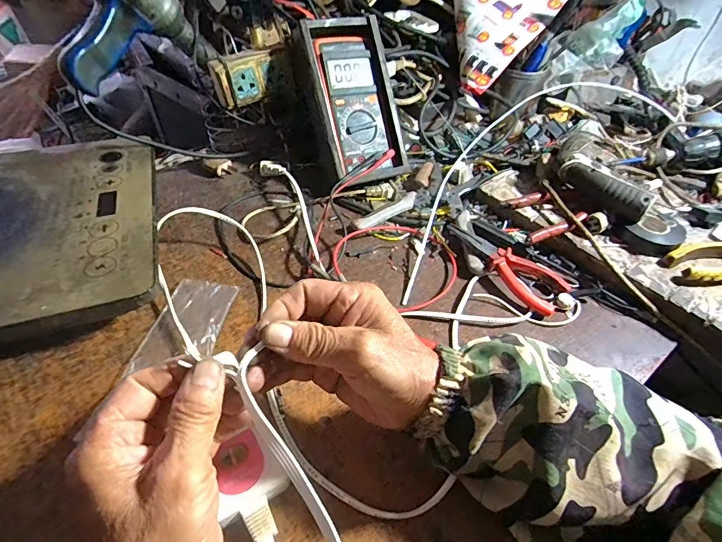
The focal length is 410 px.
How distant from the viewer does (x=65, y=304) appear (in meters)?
0.339

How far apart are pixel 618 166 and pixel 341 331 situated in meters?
0.531

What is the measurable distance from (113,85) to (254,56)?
134.0 centimetres

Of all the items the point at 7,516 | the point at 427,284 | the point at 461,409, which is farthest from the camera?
the point at 427,284

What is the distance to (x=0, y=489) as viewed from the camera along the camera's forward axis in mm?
299

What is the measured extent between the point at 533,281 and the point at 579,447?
0.772 ft

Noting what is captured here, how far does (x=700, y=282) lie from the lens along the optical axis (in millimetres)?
419

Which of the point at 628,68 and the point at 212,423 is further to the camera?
the point at 628,68

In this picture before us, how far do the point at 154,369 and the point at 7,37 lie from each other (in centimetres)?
249.5

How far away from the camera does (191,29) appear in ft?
1.679

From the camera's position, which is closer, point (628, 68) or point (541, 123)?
point (541, 123)

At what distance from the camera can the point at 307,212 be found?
0.515 meters

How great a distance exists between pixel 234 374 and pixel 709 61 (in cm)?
102.7

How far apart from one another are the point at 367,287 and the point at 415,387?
0.073 meters

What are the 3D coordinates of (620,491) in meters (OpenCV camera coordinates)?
(0.163, 0.138, 0.248)

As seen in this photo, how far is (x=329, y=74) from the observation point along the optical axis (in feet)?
1.710

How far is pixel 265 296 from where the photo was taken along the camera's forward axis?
431mm

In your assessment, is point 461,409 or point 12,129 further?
point 12,129

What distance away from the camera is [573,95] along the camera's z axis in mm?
681

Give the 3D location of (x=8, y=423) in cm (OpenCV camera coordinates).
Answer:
(-27.3, 11.9, 33.2)

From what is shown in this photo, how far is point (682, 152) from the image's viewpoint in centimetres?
55.6

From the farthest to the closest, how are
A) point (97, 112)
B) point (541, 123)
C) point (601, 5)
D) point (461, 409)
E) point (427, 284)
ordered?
point (97, 112) > point (601, 5) > point (541, 123) > point (427, 284) > point (461, 409)

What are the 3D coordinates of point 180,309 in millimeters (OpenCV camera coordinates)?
(-176, 38, 409)
